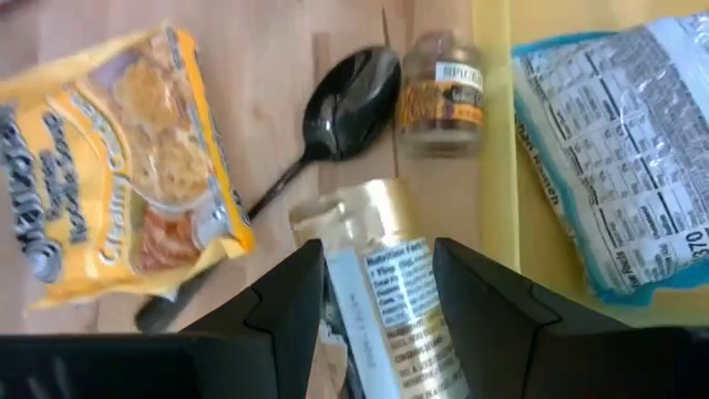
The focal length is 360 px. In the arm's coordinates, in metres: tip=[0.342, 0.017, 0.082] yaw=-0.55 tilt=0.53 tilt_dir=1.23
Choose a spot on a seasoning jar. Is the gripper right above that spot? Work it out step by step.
Seasoning jar: pixel (439, 112)
Where the gripper would land: (388, 257)
Gap right in the image ≈ 0.023 m
Gap up in the image ≈ 0.066 m
Image right, in the arm's axes = (cos(yaw), sin(yaw)) = (cos(-0.55), sin(-0.55)) = (0.853, -0.523)
Image up, in the arm's axes = (-sin(yaw), cos(yaw)) = (0.523, 0.853)
Move = gap right · image right + gap up · image up = 0.023 · (0.853, -0.523) + 0.066 · (0.523, 0.853) = (0.054, 0.044) m
Goal = tip + move = (0.342, 0.017) + (0.054, 0.044) = (0.396, 0.061) m
Length of the move = √(0.054² + 0.044²) = 0.070 m
Lined up (within 0.02 m)? 0.070 ≥ 0.02, so no
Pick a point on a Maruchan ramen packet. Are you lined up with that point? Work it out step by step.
Maruchan ramen packet: pixel (129, 217)
Where the gripper would land: (388, 257)
Gap right in the image ≈ -0.124 m
Gap up in the image ≈ 0.019 m
Image right, in the arm's axes = (cos(yaw), sin(yaw)) = (cos(-0.55), sin(-0.55)) = (0.853, -0.523)
Image up, in the arm's axes = (-sin(yaw), cos(yaw)) = (0.523, 0.853)
Move = gap right · image right + gap up · image up = -0.124 · (0.853, -0.523) + 0.019 · (0.523, 0.853) = (-0.096, 0.081) m
Goal = tip + move = (0.342, 0.017) + (-0.096, 0.081) = (0.246, 0.098) m
Length of the move = √((-0.096)² + 0.081²) = 0.126 m
Lined up (within 0.02 m)? 0.126 ≥ 0.02, so no
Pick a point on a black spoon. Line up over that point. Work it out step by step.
Black spoon: pixel (350, 106)
Where the gripper would land: (388, 257)
Gap right in the image ≈ -0.020 m
Gap up in the image ≈ 0.077 m
Image right, in the arm's axes = (cos(yaw), sin(yaw)) = (cos(-0.55), sin(-0.55)) = (0.853, -0.523)
Image up, in the arm's axes = (-sin(yaw), cos(yaw)) = (0.523, 0.853)
Move = gap right · image right + gap up · image up = -0.020 · (0.853, -0.523) + 0.077 · (0.523, 0.853) = (0.023, 0.076) m
Goal = tip + move = (0.342, 0.017) + (0.023, 0.076) = (0.365, 0.093) m
Length of the move = √(0.023² + 0.076²) = 0.079 m
Lined up to begin with (within 0.02 m)? 0.079 ≥ 0.02, so no
